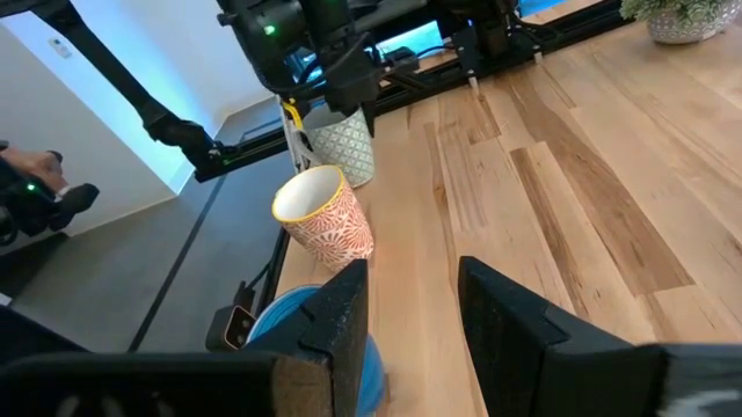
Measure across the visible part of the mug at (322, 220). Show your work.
Physical size ≈ 7.5 cm
Endpoints: (295, 236), (357, 202)
Size in pixels = √((357 - 295)² + (236 - 202)²) = 71 px
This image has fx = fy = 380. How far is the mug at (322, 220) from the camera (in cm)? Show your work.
Distance = focal length · physical size / size in pixels = 380 · 7.5 / 71 = 40.1 cm
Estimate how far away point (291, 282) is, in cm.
46.7
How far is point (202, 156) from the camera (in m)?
0.77
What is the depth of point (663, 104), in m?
0.43
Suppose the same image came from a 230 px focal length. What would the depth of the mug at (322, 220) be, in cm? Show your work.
Distance = focal length · physical size / size in pixels = 230 · 7.5 / 71 = 24.3 cm
